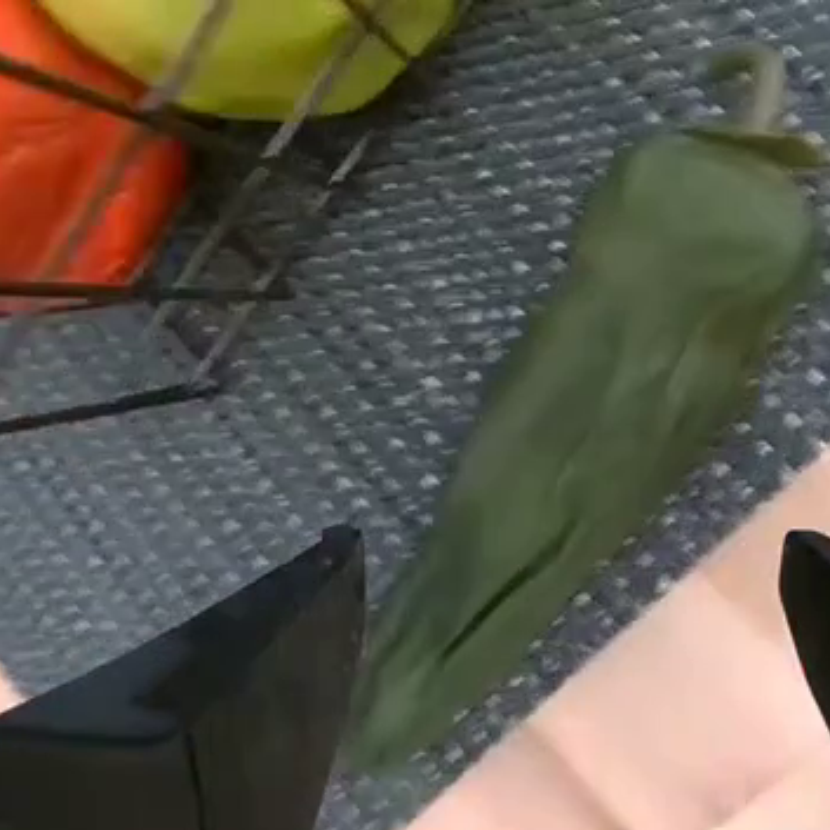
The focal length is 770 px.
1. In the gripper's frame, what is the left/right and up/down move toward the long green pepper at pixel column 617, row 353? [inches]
0.2 to the right / 1.0 up
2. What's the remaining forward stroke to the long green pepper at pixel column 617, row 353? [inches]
0.6
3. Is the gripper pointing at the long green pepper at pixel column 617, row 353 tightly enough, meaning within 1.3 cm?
no
